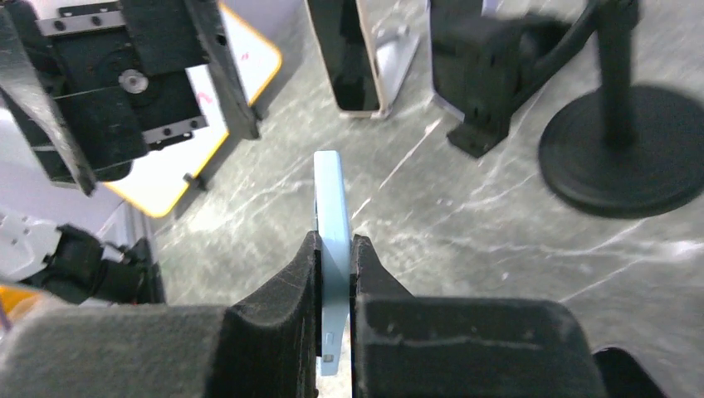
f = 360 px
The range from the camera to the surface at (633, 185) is 25 centimetres.
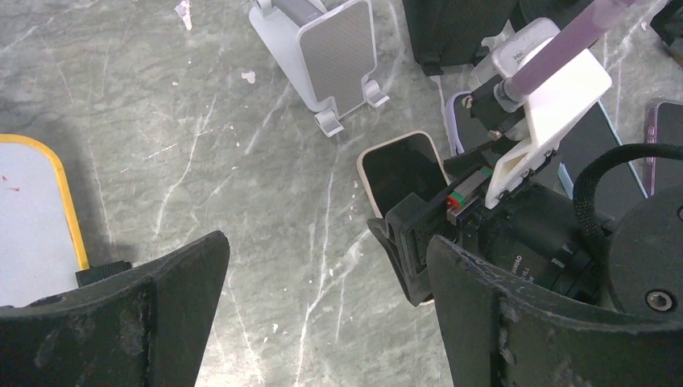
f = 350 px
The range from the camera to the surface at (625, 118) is 38 centimetres.
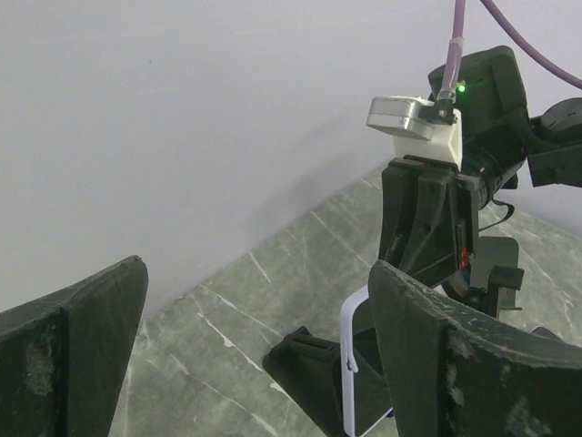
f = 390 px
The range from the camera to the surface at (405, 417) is 11 centimetres.
